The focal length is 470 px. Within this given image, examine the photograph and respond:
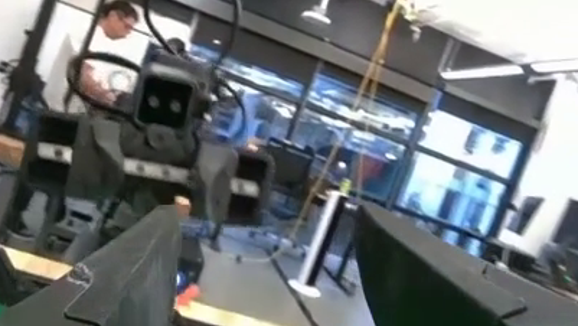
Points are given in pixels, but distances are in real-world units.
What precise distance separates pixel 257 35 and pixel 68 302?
462.2 centimetres

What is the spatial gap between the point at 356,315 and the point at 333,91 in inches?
87.04

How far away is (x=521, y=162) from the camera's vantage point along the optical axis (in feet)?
15.71

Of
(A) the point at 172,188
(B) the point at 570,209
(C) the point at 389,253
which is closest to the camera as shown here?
(C) the point at 389,253

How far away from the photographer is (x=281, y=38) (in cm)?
453.8

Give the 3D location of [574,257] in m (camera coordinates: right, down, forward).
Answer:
(1.789, 0.595, 3.214)

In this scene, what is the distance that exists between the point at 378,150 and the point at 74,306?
4.69 meters

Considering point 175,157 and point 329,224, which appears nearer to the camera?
point 175,157

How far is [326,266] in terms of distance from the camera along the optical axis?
12.605 ft

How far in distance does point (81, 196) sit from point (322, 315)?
2.84 m

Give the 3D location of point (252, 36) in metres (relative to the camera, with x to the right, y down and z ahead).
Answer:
(-0.358, -1.216, 4.496)

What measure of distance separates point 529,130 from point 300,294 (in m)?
3.04

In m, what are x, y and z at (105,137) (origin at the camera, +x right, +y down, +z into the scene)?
(-0.129, -0.018, 0.317)

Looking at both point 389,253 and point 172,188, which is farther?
point 172,188

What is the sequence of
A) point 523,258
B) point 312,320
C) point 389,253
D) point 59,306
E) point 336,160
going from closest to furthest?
point 59,306 → point 389,253 → point 312,320 → point 523,258 → point 336,160

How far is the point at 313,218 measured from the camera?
11.574ft

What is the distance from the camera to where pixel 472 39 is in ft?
15.50

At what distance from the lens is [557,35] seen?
4.20m

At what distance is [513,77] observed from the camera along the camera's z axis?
4.86 m

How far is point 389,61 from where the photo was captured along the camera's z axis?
4.71 meters

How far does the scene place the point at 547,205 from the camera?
3811 millimetres

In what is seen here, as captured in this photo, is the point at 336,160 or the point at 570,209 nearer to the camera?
the point at 570,209

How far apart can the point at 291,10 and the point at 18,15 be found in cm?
245.0
